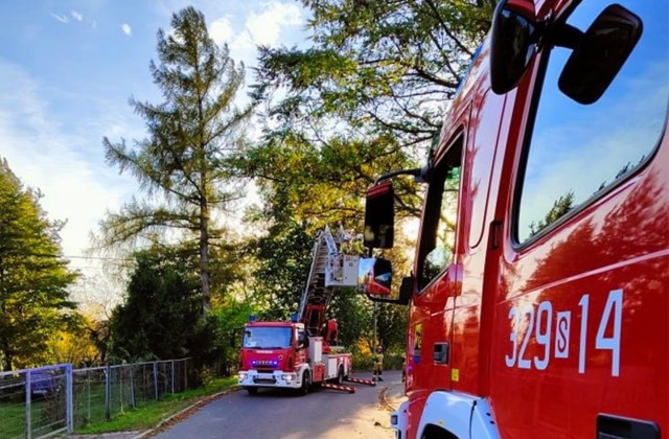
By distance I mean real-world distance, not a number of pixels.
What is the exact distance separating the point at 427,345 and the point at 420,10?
9.42 metres

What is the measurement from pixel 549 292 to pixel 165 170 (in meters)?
30.2

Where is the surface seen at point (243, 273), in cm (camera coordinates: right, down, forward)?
(-487, 287, 3325)

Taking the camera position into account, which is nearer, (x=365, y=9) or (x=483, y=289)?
(x=483, y=289)

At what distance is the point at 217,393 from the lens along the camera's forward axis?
68.9 ft

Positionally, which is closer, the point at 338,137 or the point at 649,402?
the point at 649,402

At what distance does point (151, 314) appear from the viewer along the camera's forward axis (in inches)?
851

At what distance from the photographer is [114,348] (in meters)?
20.9

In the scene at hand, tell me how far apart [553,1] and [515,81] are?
459 millimetres

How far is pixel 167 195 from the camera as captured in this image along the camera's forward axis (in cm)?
3091

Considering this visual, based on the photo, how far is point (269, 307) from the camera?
37781 millimetres

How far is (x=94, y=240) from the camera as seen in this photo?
30.5 m

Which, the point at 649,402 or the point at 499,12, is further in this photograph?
the point at 499,12

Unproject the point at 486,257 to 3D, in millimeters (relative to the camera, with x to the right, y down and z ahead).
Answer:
(591, 148, 2424)

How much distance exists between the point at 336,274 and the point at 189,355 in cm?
666

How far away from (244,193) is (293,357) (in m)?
13.0

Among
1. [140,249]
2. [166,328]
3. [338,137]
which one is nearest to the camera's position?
[338,137]

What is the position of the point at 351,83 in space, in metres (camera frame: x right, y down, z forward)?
(0.35, -2.77, 12.66)

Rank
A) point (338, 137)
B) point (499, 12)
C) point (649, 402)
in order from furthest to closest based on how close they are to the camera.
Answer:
point (338, 137) > point (499, 12) > point (649, 402)

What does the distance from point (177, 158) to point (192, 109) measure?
2650mm

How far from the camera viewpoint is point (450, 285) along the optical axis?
9.67 ft

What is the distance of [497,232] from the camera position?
2383mm

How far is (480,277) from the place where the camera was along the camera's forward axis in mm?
2457
